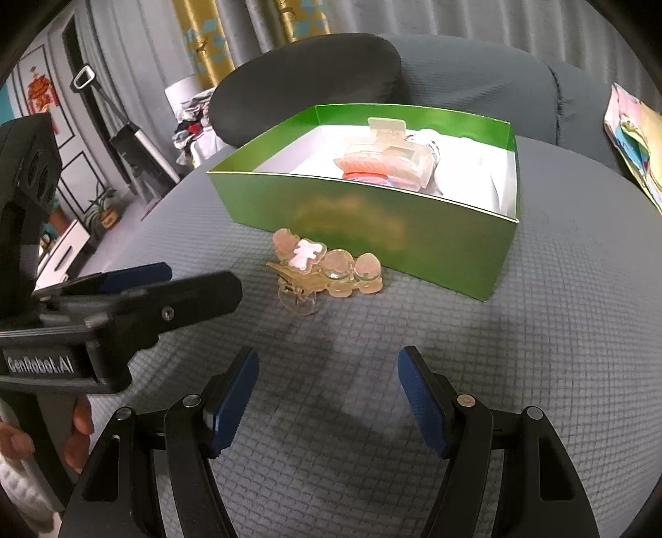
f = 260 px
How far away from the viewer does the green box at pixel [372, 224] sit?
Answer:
Approx. 159 millimetres.
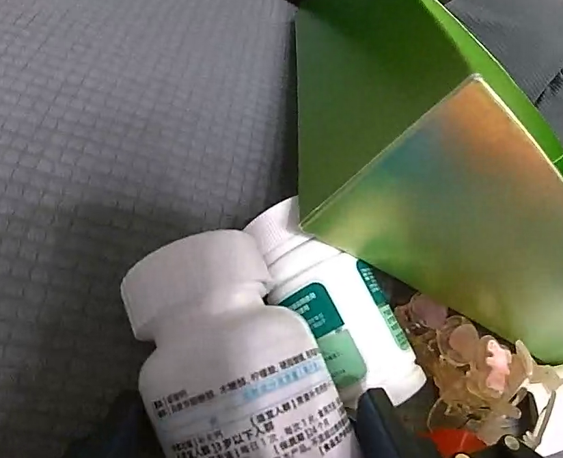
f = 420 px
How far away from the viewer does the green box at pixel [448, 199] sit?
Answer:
Approx. 128 millimetres.
